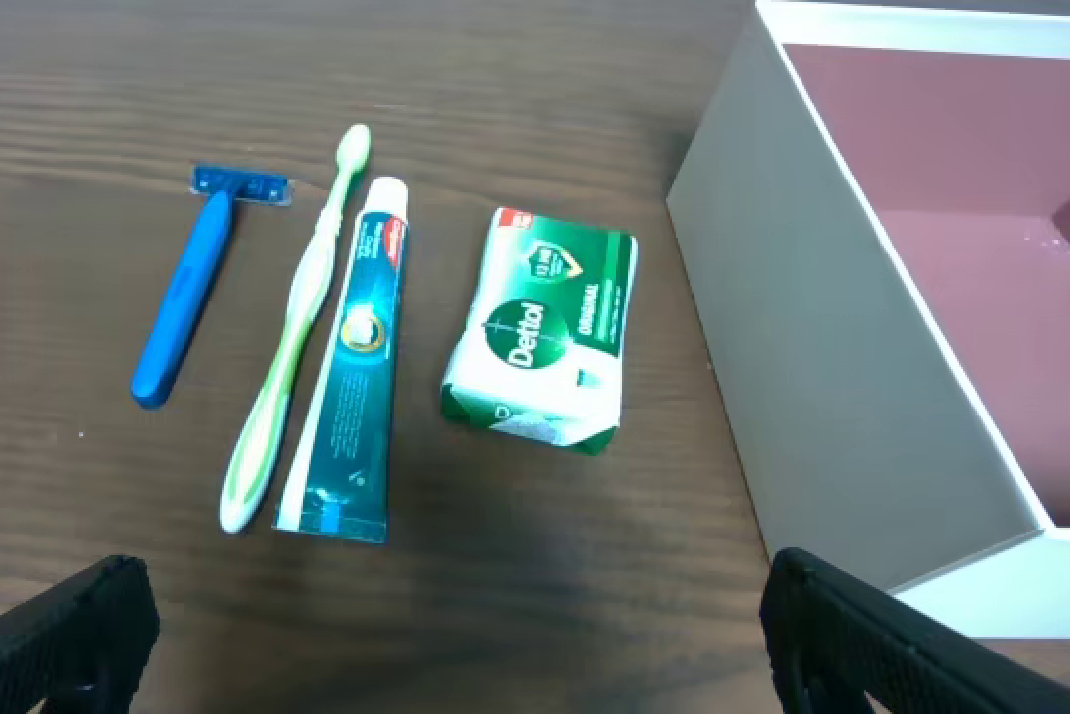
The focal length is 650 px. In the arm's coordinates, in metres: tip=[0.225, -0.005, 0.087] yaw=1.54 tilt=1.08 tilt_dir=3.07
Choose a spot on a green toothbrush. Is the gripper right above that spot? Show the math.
Green toothbrush: pixel (250, 467)
Where the gripper would land: (412, 691)
Offset right in the image ≈ -0.053 m
Offset up in the image ≈ 0.061 m
Image right, in the arm's axes = (cos(yaw), sin(yaw)) = (cos(1.54), sin(1.54)) = (0.031, 1.000)
Image up, in the arm's axes = (-sin(yaw), cos(yaw)) = (-1.000, 0.031)
Move = offset right * image right + offset up * image up = -0.053 * (0.031, 1.000) + 0.061 * (-1.000, 0.031) = (-0.063, -0.051) m
New position = tip + move = (0.225, -0.005) + (-0.063, -0.051) = (0.162, -0.056) m
Distance to move = sqrt((-0.063)^2 + (-0.051)^2) = 0.081 m
Lined up (within 0.02 m)? 0.081 >= 0.02, so no
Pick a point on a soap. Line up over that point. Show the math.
Soap: pixel (532, 379)
Where the gripper would land: (412, 691)
Offset right in the image ≈ 0.033 m
Offset up in the image ≈ 0.085 m
Image right, in the arm's axes = (cos(yaw), sin(yaw)) = (cos(1.54), sin(1.54)) = (0.031, 1.000)
Image up, in the arm's axes = (-sin(yaw), cos(yaw)) = (-1.000, 0.031)
Move = offset right * image right + offset up * image up = 0.033 * (0.031, 1.000) + 0.085 * (-1.000, 0.031) = (-0.084, 0.036) m
New position = tip + move = (0.225, -0.005) + (-0.084, 0.036) = (0.141, 0.031) m
Distance to move = sqrt((-0.084)^2 + 0.036^2) = 0.091 m
Already lined up (within 0.02 m)? 0.091 >= 0.02, so no
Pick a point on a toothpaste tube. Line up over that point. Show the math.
Toothpaste tube: pixel (333, 488)
Where the gripper would land: (412, 691)
Offset right in the image ≈ -0.027 m
Offset up in the image ≈ 0.055 m
Image right, in the arm's axes = (cos(yaw), sin(yaw)) = (cos(1.54), sin(1.54)) = (0.031, 1.000)
Image up, in the arm's axes = (-sin(yaw), cos(yaw)) = (-1.000, 0.031)
Move = offset right * image right + offset up * image up = -0.027 * (0.031, 1.000) + 0.055 * (-1.000, 0.031) = (-0.056, -0.025) m
New position = tip + move = (0.225, -0.005) + (-0.056, -0.025) = (0.169, -0.030) m
Distance to move = sqrt((-0.056)^2 + (-0.025)^2) = 0.061 m
Already lined up (within 0.02 m)? 0.061 >= 0.02, so no
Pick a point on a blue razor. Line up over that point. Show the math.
Blue razor: pixel (228, 185)
Where the gripper would land: (412, 691)
Offset right in the image ≈ -0.085 m
Offset up in the image ≈ 0.190 m
Image right, in the arm's axes = (cos(yaw), sin(yaw)) = (cos(1.54), sin(1.54)) = (0.031, 1.000)
Image up, in the arm's axes = (-sin(yaw), cos(yaw)) = (-1.000, 0.031)
Move = offset right * image right + offset up * image up = -0.085 * (0.031, 1.000) + 0.190 * (-1.000, 0.031) = (-0.193, -0.079) m
New position = tip + move = (0.225, -0.005) + (-0.193, -0.079) = (0.032, -0.084) m
Distance to move = sqrt((-0.193)^2 + (-0.079)^2) = 0.209 m
Already lined up (within 0.02 m)? 0.209 >= 0.02, so no
